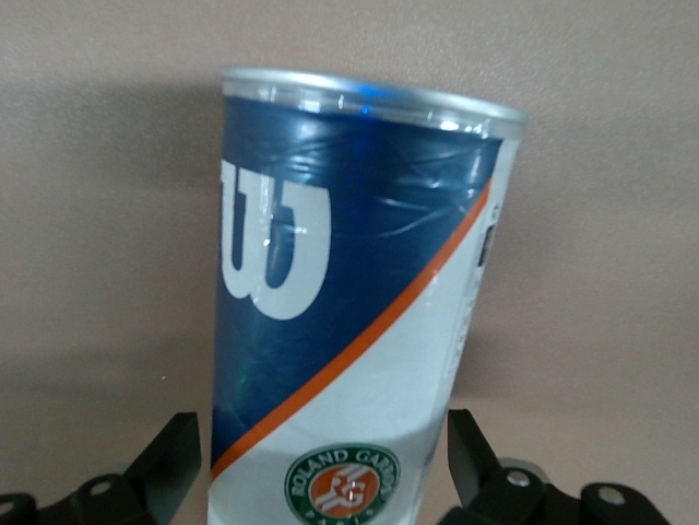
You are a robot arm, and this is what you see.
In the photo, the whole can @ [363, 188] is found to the right of the gripper.
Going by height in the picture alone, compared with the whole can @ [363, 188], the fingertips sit lower.
